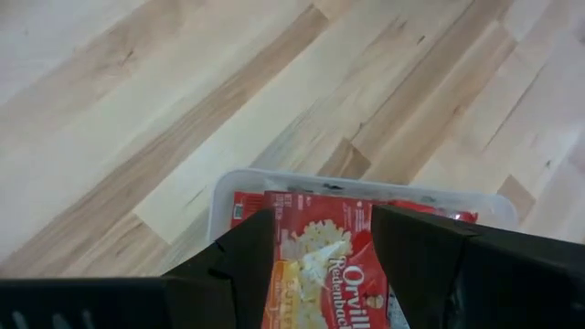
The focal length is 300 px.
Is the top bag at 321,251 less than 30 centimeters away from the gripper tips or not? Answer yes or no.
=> yes
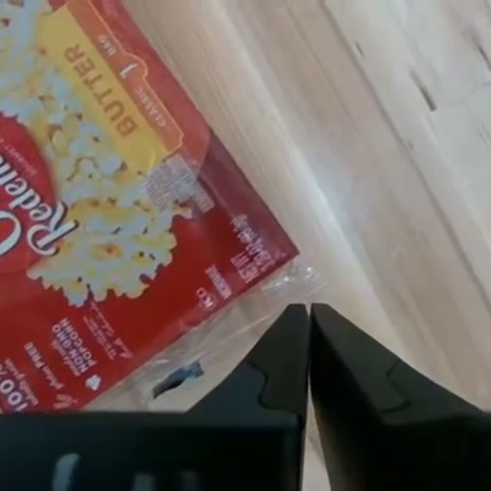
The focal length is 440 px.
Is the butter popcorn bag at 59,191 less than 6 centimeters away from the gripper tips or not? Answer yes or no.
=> no
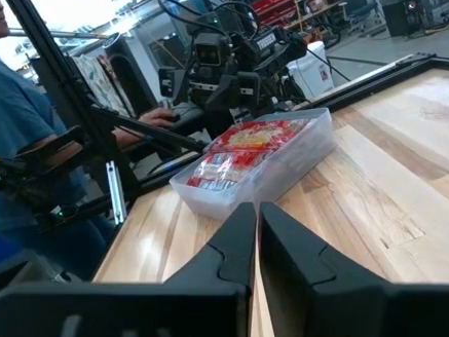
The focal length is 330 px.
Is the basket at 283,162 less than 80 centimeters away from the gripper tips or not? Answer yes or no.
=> yes
